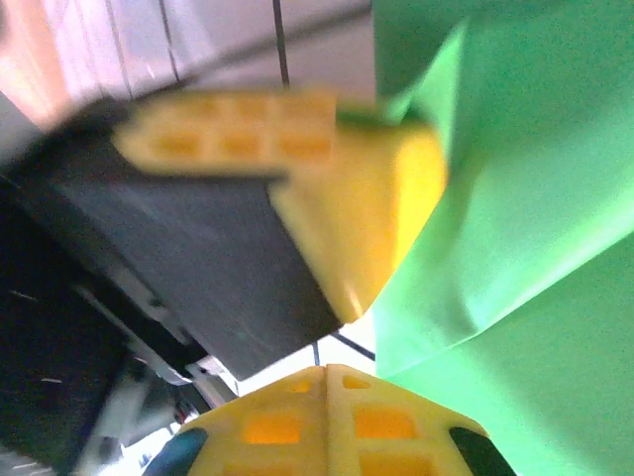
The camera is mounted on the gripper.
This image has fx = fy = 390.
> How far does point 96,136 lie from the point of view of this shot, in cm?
7.5 cm
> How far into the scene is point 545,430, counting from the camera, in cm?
8.5 cm
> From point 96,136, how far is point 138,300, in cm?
3.5 cm
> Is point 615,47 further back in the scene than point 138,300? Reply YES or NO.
NO
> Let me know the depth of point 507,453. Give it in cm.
9.5 cm
